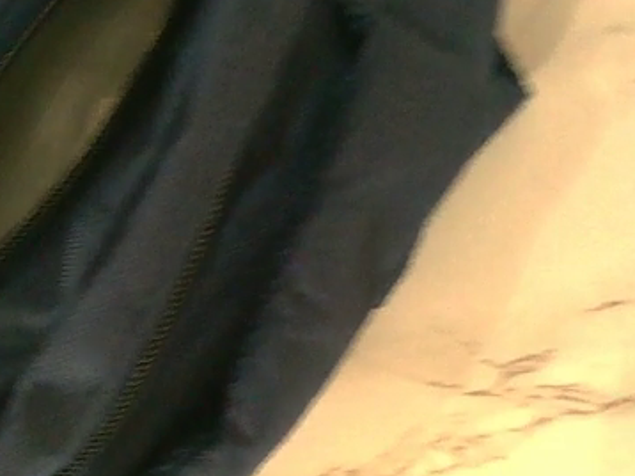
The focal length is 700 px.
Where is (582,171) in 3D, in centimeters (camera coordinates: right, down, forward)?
(7.0, -1.7, 19.5)

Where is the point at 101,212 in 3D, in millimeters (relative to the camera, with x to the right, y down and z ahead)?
(-38, -4, 120)

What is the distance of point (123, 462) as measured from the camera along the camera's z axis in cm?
13.6

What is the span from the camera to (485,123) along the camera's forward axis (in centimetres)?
17.4

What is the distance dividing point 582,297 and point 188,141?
12.0 centimetres

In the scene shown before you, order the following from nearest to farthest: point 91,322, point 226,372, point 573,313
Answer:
1. point 91,322
2. point 226,372
3. point 573,313

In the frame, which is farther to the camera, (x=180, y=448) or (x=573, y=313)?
(x=573, y=313)

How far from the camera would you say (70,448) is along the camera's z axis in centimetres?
11.8

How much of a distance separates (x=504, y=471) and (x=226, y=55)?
0.13 m

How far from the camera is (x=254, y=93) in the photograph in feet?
0.41

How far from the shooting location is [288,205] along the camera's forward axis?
0.482 feet

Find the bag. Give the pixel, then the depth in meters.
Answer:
[123,260], 0.118 meters

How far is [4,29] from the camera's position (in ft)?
0.39

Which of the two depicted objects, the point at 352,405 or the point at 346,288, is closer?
the point at 346,288

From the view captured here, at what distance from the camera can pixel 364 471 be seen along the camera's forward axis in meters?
0.19

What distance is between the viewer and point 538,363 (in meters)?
0.19

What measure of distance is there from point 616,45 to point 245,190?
11.8 cm

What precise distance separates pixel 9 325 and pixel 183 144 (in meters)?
0.04
